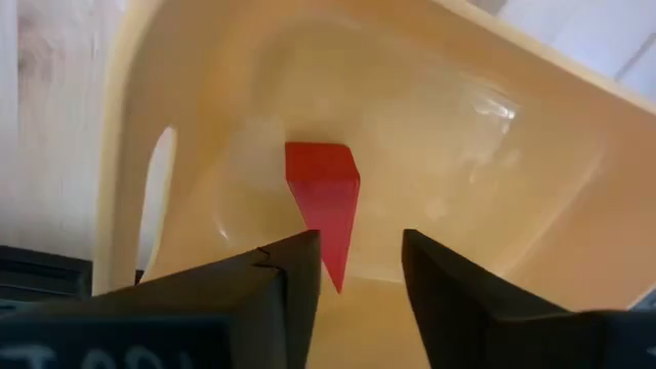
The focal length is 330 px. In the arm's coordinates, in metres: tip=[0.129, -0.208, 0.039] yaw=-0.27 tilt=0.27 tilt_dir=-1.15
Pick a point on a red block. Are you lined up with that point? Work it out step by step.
Red block: at (323, 200)
Where the gripper would land: (351, 217)
Offset right in the picture ≈ -0.010 m
Offset up in the picture ≈ 0.008 m
Picture right, in the arm's axes = (cos(yaw), sin(yaw)) = (cos(-0.27), sin(-0.27)) = (0.964, -0.267)
Picture up, in the arm's axes = (-sin(yaw), cos(yaw)) = (0.267, 0.964)
Move = offset right × picture right + offset up × picture up = -0.010 × (0.964, -0.267) + 0.008 × (0.267, 0.964) = (-0.008, 0.010) m
New position = tip + move = (0.129, -0.208) + (-0.008, 0.010) = (0.121, -0.198) m
Distance to move = √((-0.008)² + 0.010²) = 0.013 m
Lined up (within 0.02 m)? 0.013 < 0.02, so yes
